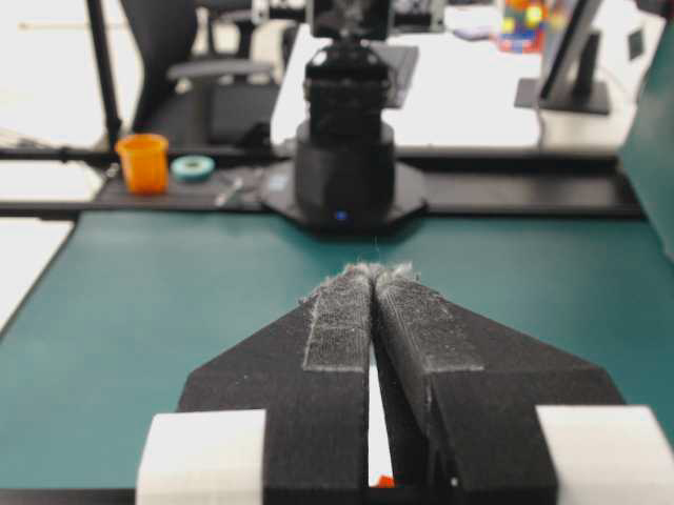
- What's the actual width across the orange cup at column 142, row 160? (Unit: centimeters) No need to be exact.
= 6
- longest dimension the orange cup at column 142, row 160
(Unit: centimeters) No need to be exact.
= 8
- Straight-line distance, the orange cup at column 142, row 160 to the arm bases at column 347, row 158? (Unit: centimeters) No need to be exact.
= 25
